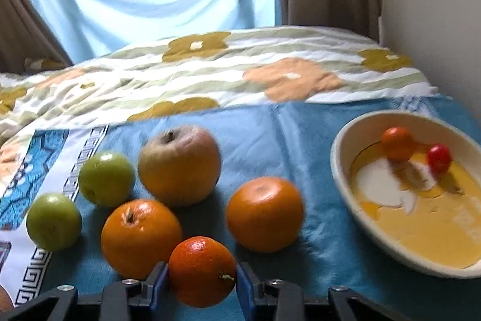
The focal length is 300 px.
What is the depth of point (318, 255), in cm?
20.7
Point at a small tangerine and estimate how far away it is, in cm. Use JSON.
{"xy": [202, 272], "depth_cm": 12.9}
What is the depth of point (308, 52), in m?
0.899
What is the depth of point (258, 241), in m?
0.203
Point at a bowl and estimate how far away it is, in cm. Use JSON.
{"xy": [346, 193], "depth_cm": 20.2}
